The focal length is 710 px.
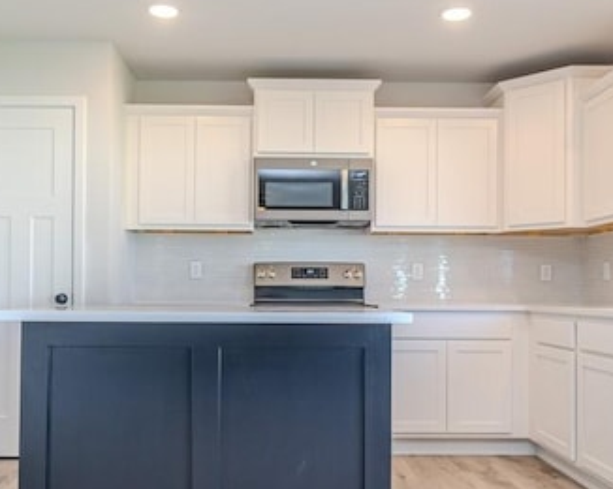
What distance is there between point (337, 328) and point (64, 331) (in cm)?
86

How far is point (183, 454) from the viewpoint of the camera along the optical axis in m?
2.31

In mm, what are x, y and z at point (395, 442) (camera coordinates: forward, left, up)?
(4298, -556, -1227)

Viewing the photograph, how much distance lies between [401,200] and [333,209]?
1.52 ft

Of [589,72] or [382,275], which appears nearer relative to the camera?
[589,72]

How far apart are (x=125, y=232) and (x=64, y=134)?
2.28 feet

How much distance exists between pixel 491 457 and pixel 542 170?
1767 mm

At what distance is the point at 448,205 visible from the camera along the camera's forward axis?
4544 mm

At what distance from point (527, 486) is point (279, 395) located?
1812 millimetres

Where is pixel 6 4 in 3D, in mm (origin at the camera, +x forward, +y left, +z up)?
(3838, 1459, 1182)

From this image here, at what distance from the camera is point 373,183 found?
4473mm

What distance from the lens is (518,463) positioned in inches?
155

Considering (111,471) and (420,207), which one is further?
(420,207)

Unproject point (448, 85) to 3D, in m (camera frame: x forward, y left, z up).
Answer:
(4.94, -1.00, 1.11)

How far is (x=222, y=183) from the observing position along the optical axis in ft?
15.3

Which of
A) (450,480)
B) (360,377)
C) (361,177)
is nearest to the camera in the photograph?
(360,377)

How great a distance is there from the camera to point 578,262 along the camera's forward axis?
4699mm

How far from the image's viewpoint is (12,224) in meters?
4.32

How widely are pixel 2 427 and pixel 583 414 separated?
3.22 meters

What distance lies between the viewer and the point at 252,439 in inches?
90.3

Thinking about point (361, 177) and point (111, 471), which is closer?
point (111, 471)

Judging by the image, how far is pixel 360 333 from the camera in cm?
229

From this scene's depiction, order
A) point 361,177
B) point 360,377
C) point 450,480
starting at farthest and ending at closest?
1. point 361,177
2. point 450,480
3. point 360,377
